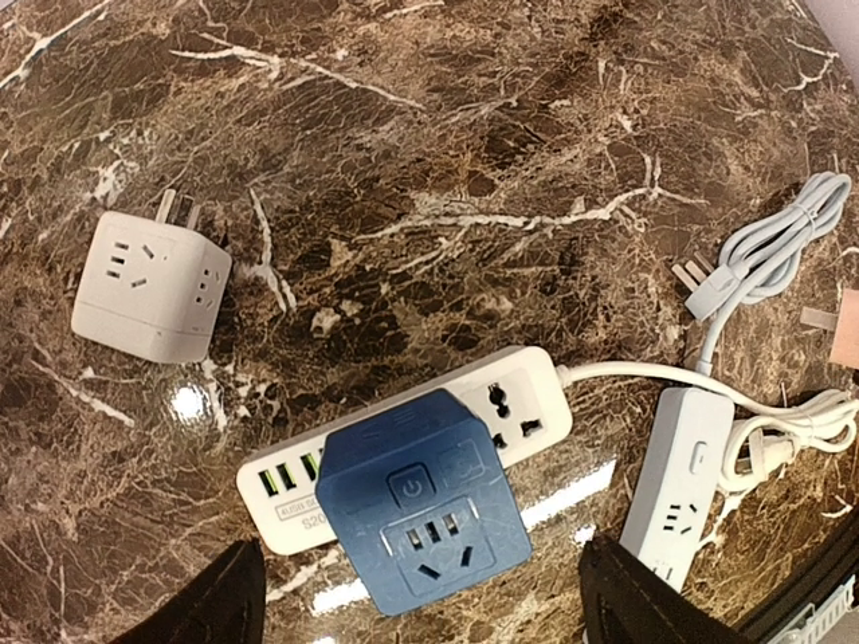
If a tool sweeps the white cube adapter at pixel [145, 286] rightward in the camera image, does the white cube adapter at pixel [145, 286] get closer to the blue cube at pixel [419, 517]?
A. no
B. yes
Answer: B
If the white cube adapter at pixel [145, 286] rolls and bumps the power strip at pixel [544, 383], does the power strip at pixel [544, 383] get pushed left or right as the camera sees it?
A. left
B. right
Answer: B
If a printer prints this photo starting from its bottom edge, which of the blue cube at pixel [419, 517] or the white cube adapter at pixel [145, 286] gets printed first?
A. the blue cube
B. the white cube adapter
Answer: A
